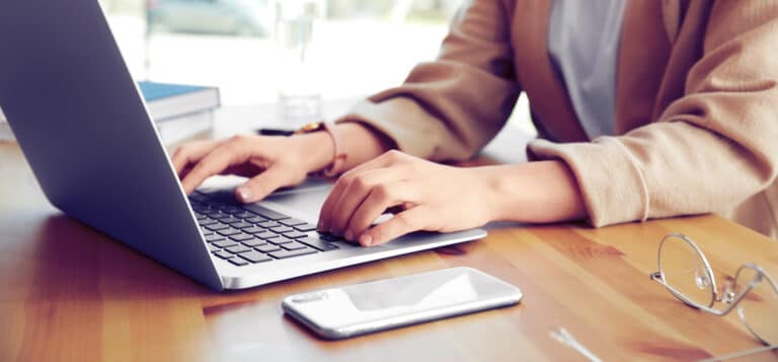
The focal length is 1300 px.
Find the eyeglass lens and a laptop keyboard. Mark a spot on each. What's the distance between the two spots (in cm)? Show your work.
Eyeglass lens: at (686, 271), depth ≈ 81.7 cm
Laptop keyboard: at (254, 231), depth ≈ 88.6 cm
Gap in the image plane ≈ 28.0 cm
Depth gap = 88.6 - 81.7 = 6.9 cm
Distance = sqrt(gap in the image plane^2 + depth gap^2) = sqrt(28.0^2 + 6.9^2) = 28.8 cm
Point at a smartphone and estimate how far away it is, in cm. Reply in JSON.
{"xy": [399, 302], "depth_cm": 76.7}
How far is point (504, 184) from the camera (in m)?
0.943
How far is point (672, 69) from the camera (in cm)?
110.7
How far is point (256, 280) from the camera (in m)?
0.795
